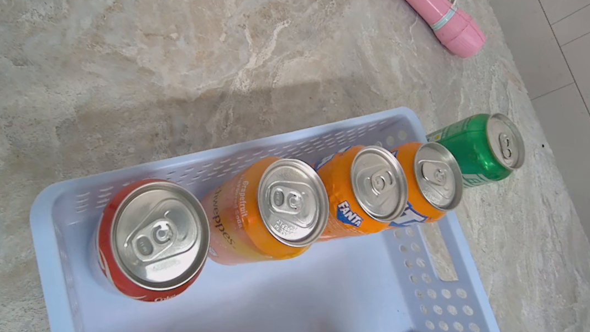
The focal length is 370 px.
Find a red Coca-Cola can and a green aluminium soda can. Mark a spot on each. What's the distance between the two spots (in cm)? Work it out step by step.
Red Coca-Cola can: at (150, 234), depth ≈ 19.3 cm
Green aluminium soda can: at (482, 140), depth ≈ 34.4 cm
Gap in the image plane ≈ 27.7 cm
Depth gap = 34.4 - 19.3 = 15.1 cm
Straight-line distance = √(gap in the image plane² + depth gap²) = √(27.7² + 15.1²) = 31.5 cm
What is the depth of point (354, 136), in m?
0.342
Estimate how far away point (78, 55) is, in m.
0.317
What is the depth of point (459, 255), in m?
0.334
